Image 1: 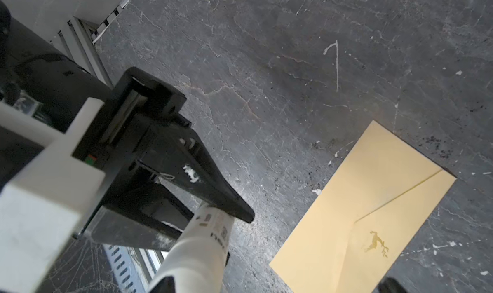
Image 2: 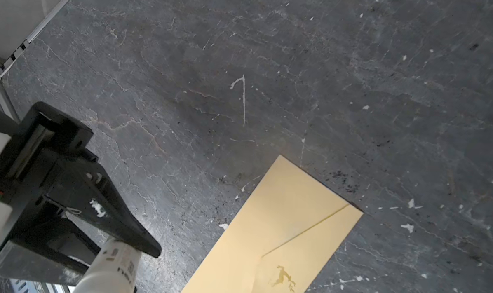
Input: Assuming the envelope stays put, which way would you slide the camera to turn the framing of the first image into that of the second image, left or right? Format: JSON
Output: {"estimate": "right"}
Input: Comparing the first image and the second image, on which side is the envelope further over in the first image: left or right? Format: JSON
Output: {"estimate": "right"}
